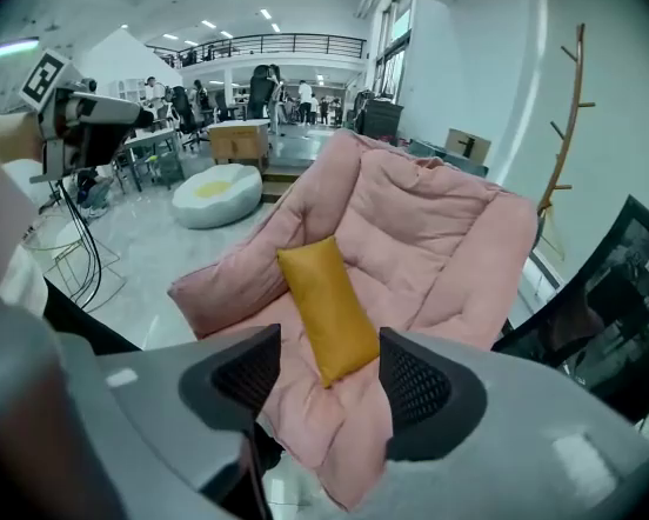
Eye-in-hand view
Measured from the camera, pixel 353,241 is 0.54 m away.
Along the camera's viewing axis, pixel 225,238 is 1.33 m out.
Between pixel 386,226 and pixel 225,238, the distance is 1.30 m.
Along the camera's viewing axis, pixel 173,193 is 1.75 m out.
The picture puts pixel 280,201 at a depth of 0.50 m.
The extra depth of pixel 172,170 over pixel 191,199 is 0.55 m.
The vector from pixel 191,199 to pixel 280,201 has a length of 1.39 m.
